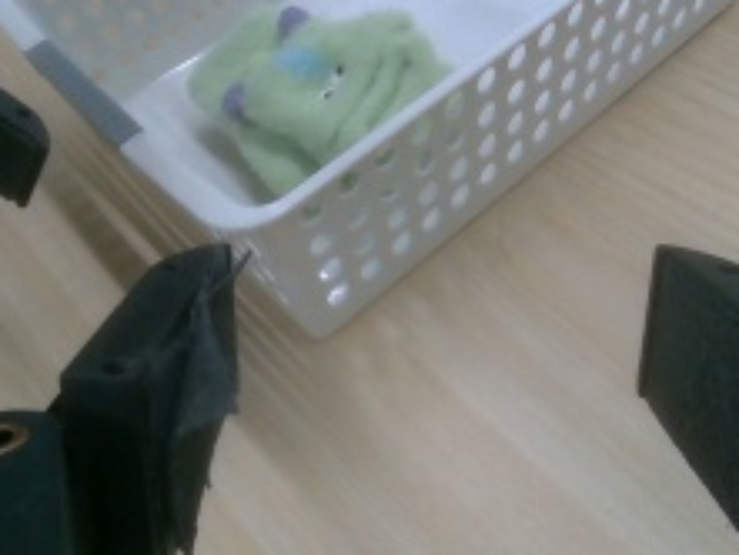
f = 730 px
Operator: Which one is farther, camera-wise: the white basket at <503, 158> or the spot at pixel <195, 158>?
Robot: Depth comparison of the white basket at <503, 158> and the spot at pixel <195, 158>: the farther is the spot at pixel <195, 158>.
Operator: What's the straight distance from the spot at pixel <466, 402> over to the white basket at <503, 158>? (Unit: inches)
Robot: As the crow flies, the spot at pixel <466, 402> to the white basket at <503, 158> is 3.7 in.
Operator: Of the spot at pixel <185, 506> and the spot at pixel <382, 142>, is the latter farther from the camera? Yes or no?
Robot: Yes.
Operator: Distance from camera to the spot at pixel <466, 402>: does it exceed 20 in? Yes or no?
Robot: No.
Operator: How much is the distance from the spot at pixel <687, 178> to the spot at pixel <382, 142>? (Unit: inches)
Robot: A straight line from the spot at pixel <687, 178> to the spot at pixel <382, 142> would be 5.6 in long.
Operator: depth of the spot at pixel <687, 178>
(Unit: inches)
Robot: The distance from the camera to the spot at pixel <687, 178> comes out to 11.2 in.
